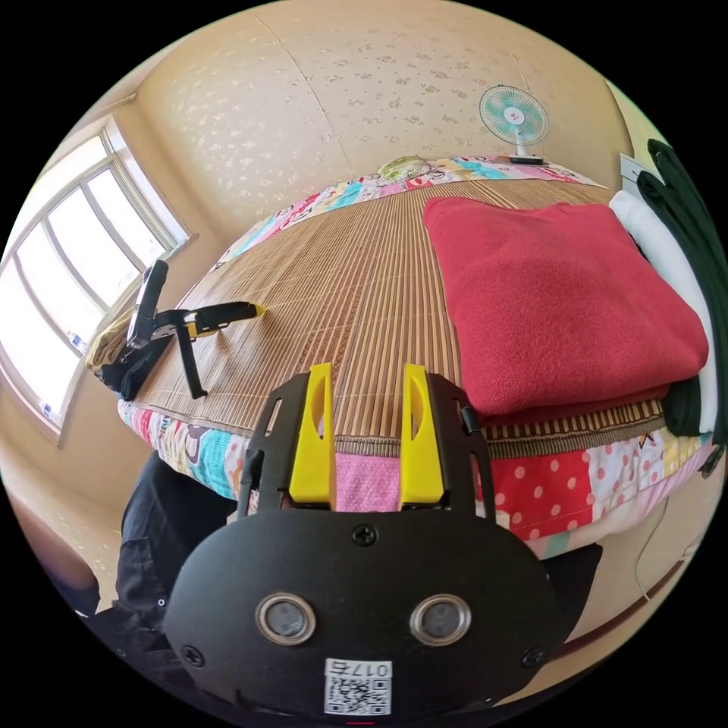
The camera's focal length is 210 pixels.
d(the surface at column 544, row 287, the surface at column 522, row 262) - 3.0 centimetres
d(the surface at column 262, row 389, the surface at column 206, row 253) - 219.2 centimetres
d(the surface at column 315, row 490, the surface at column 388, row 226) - 58.1 centimetres
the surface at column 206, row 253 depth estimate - 154.3 centimetres
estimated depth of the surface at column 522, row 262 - 12.3 centimetres
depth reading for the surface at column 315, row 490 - 6.1 centimetres
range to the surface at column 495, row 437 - 14.0 centimetres
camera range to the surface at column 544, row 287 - 10.8 centimetres
